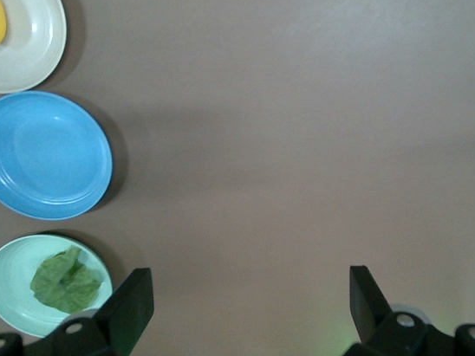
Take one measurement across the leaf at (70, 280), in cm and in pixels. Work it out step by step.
Real size ~ 10.9 cm
Opposite edges: (36, 298), (92, 270)
Size in pixels = sqrt((92 - 36)**2 + (298 - 270)**2) = 63 px
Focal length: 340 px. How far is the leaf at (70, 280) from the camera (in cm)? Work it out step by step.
Depth = focal length * real size / size in pixels = 340 * 10.9 / 63 = 58.8 cm
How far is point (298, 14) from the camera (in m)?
0.480
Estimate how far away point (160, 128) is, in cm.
51.4
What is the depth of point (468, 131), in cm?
53.9
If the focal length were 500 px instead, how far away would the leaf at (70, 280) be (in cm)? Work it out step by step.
Depth = focal length * real size / size in pixels = 500 * 10.9 / 63 = 86.5 cm
